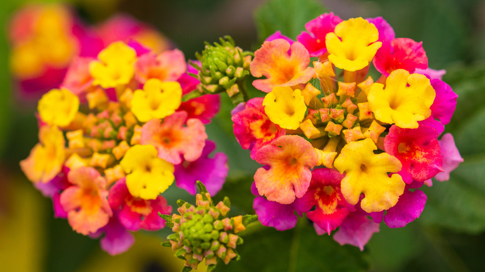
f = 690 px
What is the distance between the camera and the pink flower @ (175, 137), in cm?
roughly 11.3 cm

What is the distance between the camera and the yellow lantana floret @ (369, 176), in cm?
roughly 10.0 cm

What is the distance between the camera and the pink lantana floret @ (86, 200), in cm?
roughly 11.4 cm

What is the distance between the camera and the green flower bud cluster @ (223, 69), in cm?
roughly 11.0 cm

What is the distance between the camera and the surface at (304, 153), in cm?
roughly 10.1 cm

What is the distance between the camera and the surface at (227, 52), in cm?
roughly 11.2 cm

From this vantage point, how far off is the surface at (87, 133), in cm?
roughly 12.1 cm

